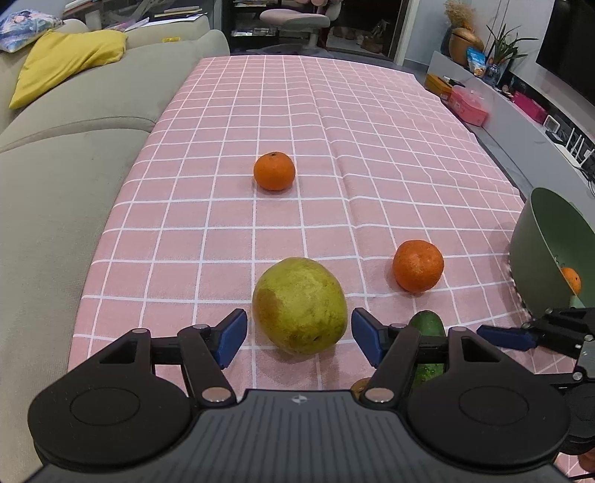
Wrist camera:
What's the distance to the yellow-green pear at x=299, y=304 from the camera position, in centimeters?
16 centimeters
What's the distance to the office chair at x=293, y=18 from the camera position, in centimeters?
131 centimeters
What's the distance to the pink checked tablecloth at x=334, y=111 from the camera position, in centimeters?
43 centimeters
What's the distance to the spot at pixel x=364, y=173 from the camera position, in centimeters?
33 centimeters
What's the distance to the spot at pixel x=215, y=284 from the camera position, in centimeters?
22 centimeters
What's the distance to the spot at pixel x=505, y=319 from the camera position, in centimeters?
23 centimeters
